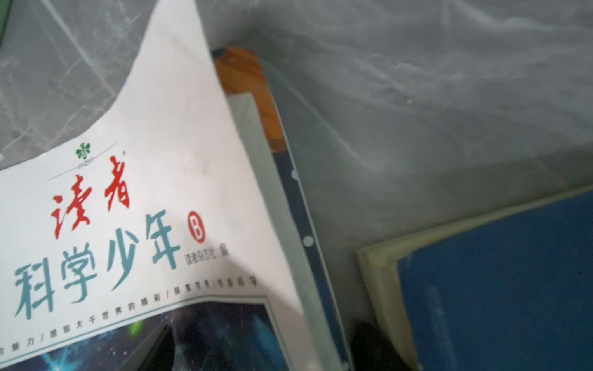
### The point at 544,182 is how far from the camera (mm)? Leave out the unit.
110

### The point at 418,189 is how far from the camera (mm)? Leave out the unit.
111

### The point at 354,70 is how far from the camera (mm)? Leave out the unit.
120

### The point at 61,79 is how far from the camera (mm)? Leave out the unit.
124

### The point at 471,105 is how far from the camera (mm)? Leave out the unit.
116

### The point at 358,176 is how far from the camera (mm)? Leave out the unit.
112

